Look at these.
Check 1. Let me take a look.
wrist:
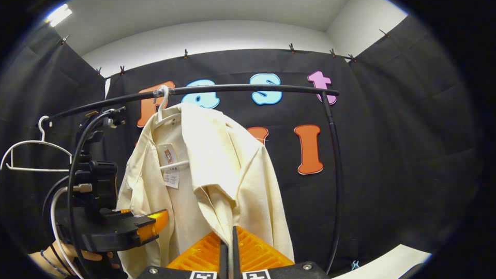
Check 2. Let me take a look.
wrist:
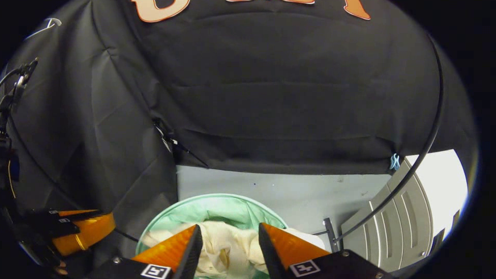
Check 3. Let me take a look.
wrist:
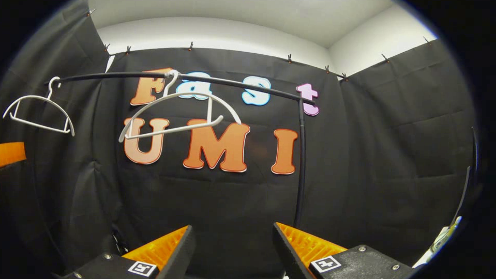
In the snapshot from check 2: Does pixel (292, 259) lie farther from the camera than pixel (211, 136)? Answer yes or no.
no
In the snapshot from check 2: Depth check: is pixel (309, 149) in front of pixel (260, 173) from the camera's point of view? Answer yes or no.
yes
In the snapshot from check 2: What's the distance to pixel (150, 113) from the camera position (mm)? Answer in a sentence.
That's 803 mm.
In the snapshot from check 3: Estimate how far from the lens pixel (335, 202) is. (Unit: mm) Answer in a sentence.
Its depth is about 1059 mm.
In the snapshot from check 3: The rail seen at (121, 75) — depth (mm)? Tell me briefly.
Depth: 344 mm.
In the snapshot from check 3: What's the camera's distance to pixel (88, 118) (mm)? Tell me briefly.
About 746 mm.
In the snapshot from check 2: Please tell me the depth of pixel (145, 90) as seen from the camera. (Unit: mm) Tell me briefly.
Close to 722 mm.
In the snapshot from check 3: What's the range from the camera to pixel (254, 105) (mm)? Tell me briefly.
Close to 1115 mm.
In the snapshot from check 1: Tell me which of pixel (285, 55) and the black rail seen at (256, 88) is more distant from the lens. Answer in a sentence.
Pixel (285, 55) is more distant.
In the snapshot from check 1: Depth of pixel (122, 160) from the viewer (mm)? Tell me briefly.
891 mm or so.
